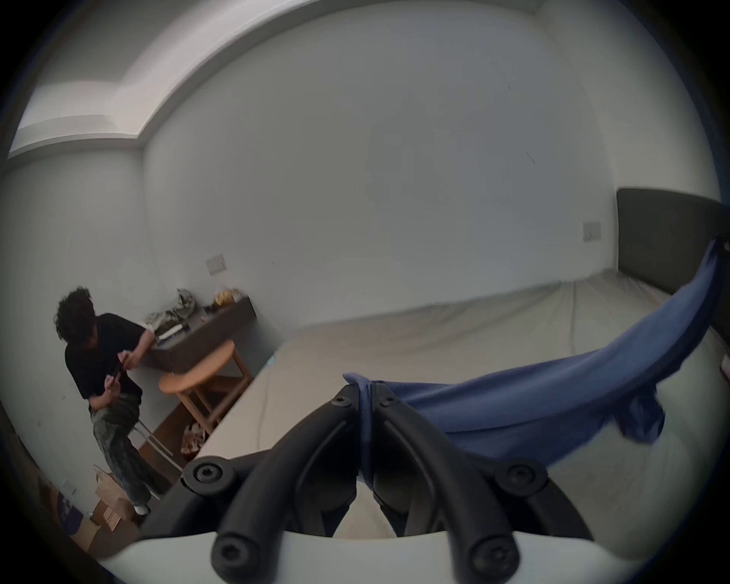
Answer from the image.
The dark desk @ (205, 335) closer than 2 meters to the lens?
Yes.

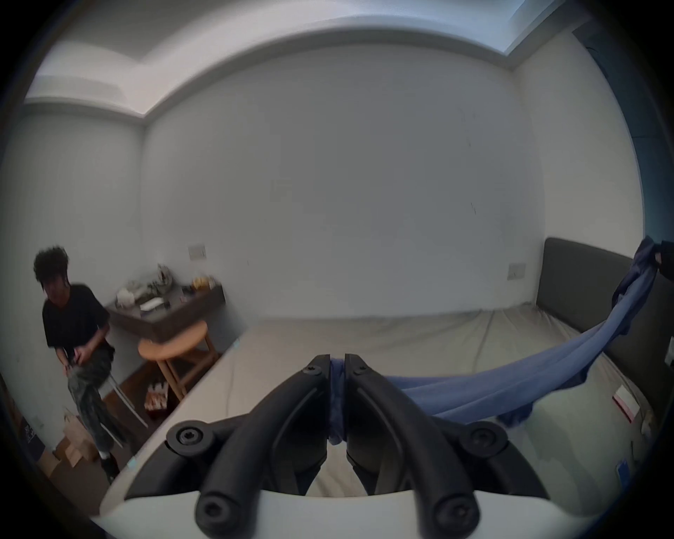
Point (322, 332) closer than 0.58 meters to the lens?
No.

